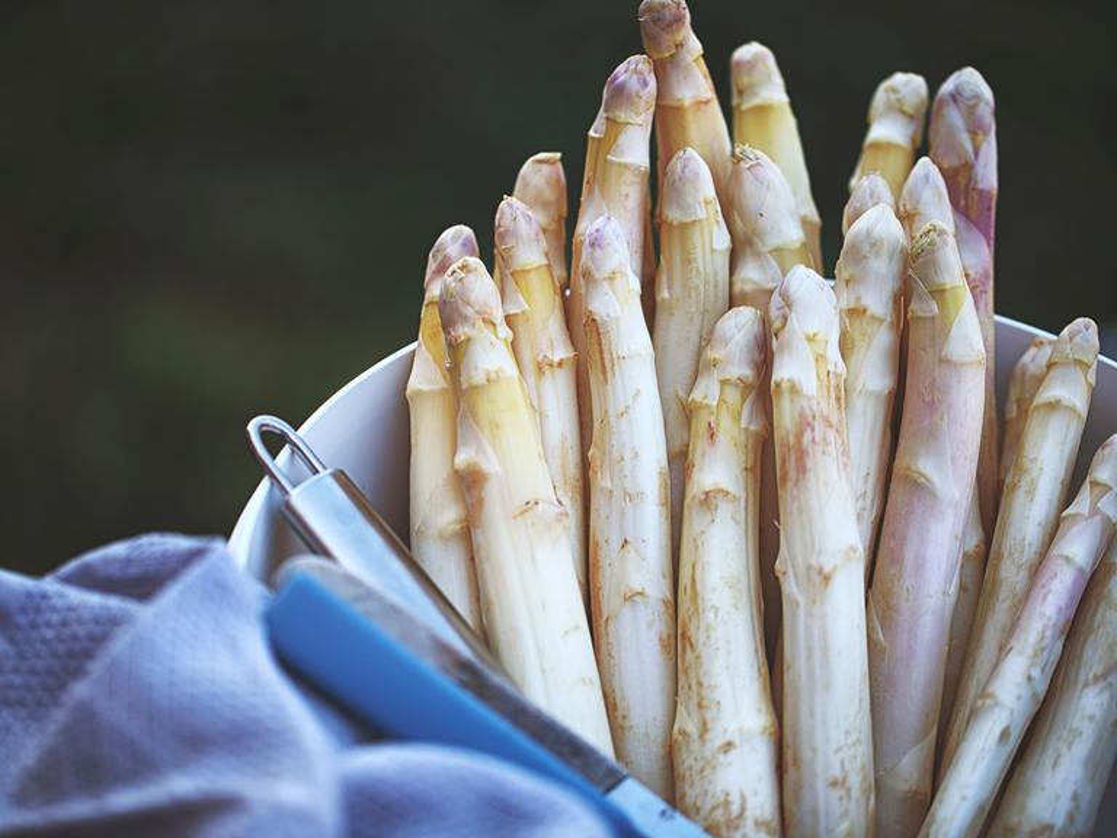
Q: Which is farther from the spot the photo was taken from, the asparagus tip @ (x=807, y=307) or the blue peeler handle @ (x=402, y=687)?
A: The asparagus tip lies farther out.
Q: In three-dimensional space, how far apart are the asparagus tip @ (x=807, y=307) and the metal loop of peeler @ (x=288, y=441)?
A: 119 mm
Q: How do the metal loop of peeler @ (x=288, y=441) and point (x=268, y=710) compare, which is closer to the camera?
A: Point (x=268, y=710) is in front.
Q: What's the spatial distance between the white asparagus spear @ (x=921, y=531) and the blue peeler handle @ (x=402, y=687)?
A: Around 142 mm.
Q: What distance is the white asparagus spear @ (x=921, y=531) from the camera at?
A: Estimated at 452 mm.
